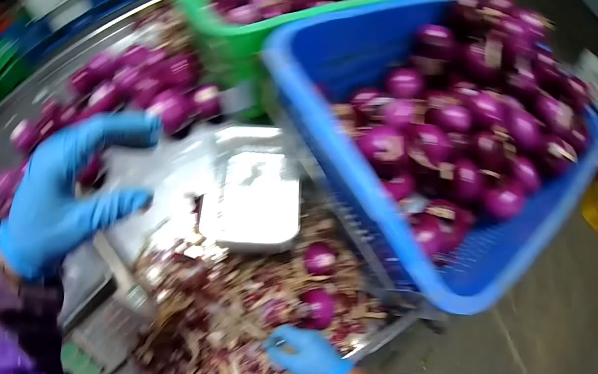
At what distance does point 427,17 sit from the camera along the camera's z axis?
0.479 meters

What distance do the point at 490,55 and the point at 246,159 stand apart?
46.3 cm

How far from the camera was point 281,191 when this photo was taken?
46.5 centimetres

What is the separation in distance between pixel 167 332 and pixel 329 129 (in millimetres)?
446

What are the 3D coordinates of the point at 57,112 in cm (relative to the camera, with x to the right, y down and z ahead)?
(-59.6, -19.5, 56.6)

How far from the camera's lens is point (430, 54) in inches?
20.91

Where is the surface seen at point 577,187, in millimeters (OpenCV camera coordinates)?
(470, -8, 351)

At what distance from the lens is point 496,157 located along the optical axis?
477 mm

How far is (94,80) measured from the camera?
62.4cm

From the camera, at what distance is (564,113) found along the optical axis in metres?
0.409

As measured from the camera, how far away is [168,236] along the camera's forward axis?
573 mm

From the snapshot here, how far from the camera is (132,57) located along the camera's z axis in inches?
24.60

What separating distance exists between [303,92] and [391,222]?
176 millimetres

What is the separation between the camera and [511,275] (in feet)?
0.909

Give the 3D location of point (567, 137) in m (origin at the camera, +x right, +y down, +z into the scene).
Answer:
(0.517, -0.105, 0.409)

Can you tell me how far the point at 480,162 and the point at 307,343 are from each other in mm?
427
